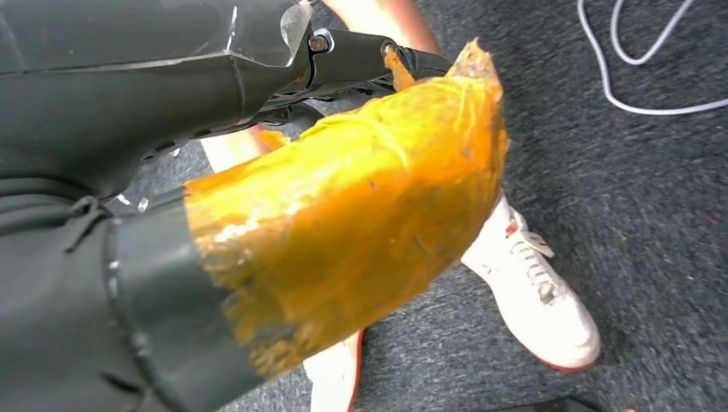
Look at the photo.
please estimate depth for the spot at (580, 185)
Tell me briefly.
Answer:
21.4 in or so.
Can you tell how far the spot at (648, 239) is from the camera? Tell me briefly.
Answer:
Roughly 19.2 in.
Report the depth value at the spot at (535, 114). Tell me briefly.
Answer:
About 23.7 in from the camera.
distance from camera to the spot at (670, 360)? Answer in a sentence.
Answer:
The camera is 17.8 in from the spot at (670, 360).
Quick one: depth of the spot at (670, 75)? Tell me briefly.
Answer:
20.4 in, roughly.
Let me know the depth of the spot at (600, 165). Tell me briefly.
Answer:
21.1 in or so.
